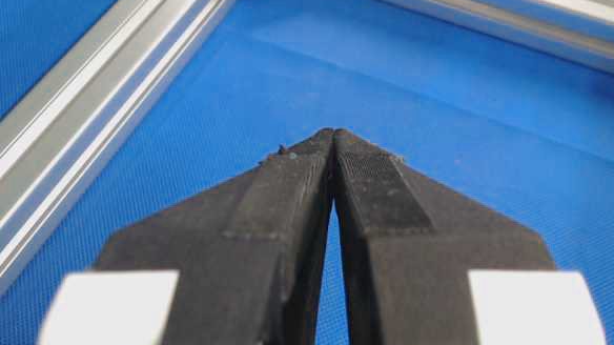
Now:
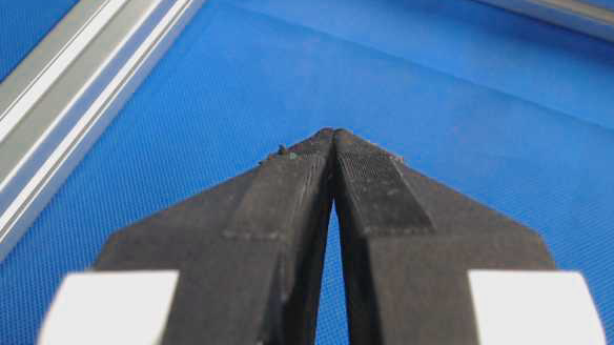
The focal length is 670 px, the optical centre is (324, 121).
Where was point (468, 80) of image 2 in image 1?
[470, 110]
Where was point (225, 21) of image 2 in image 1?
[232, 50]
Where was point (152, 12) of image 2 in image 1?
[161, 40]
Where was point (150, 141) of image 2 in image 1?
[156, 166]
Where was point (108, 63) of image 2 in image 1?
[117, 89]
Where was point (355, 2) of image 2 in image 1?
[360, 33]
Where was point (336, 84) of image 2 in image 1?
[340, 113]
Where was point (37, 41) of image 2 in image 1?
[48, 67]
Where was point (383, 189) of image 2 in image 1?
on the gripper
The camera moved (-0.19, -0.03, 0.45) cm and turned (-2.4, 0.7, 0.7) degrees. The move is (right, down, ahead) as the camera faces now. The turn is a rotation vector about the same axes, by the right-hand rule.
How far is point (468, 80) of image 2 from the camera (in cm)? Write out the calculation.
In image 1: (470, 110)
Lens distortion: small
Without the rotation = (470, 110) rotated by (2.4, -0.7, -0.7) degrees = (461, 80)
Parallax in x = 461 − 468 = -7 px, too small to triangulate
Estimated depth ≈ 28.9 cm
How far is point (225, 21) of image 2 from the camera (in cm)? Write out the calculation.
In image 1: (232, 50)
Lens distortion: small
Without the rotation = (232, 50) rotated by (2.4, -0.7, -0.7) degrees = (222, 23)
Parallax in x = 222 − 225 = -3 px, too small to triangulate
Estimated depth ≈ 30.4 cm
